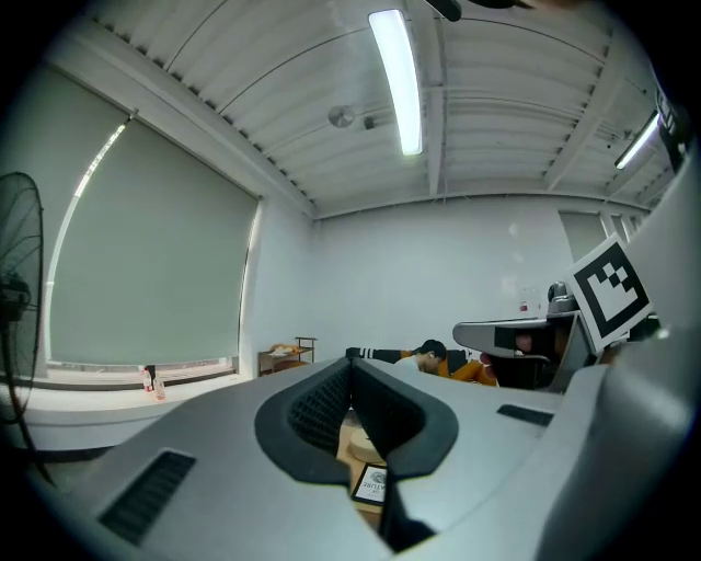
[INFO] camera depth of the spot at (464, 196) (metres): 2.25
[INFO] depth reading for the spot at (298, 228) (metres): 2.62
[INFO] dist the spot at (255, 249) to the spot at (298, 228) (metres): 0.91
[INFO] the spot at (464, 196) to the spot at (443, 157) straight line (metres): 0.89
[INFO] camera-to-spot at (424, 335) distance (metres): 2.11
